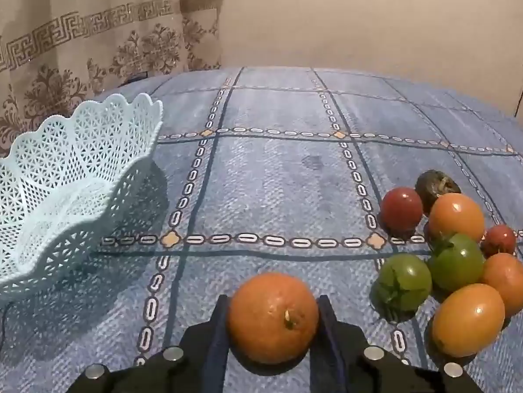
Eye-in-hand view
Determine the physical width of the smooth orange fruit @ x=273, y=311. (Unit: inches)
=> 1.4
Depth-wise, which is further back, the dark wrinkled fruit @ x=433, y=183 or the smooth orange fruit @ x=273, y=311?
=> dark wrinkled fruit
Please tell me the depth of the smaller red tomato @ x=401, y=205 as seen from the camera. (Unit: inches)
=> 6.0
